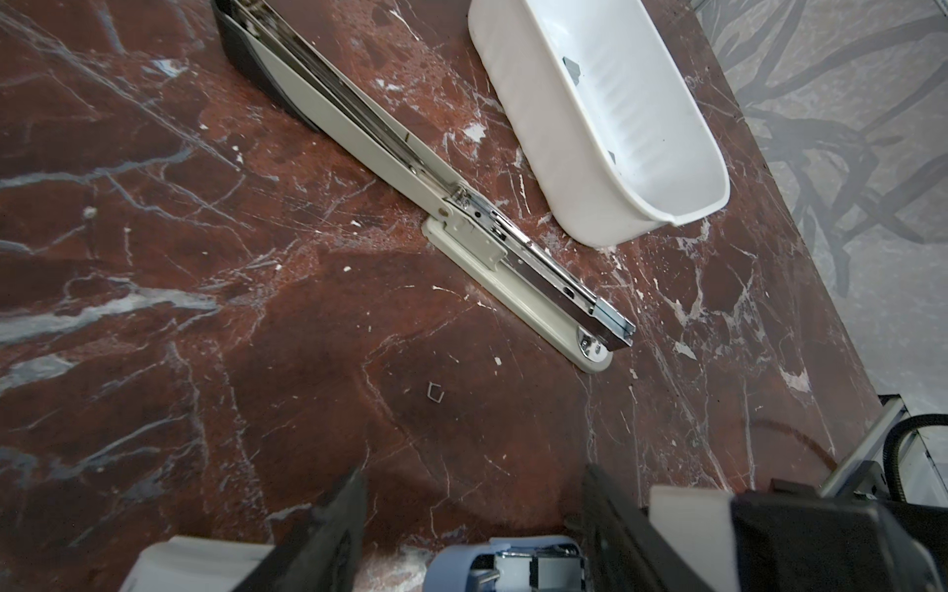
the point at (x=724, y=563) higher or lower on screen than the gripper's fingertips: lower
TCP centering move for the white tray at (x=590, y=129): right: 7.2 centimeters, then up: 8.1 centimeters
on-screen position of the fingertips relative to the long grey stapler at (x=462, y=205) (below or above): below
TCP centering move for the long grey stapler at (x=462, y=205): left: 0.3 centimeters, then up: 4.5 centimeters
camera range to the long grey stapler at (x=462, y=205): 18.8 centimeters
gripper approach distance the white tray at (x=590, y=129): 15.4 centimeters
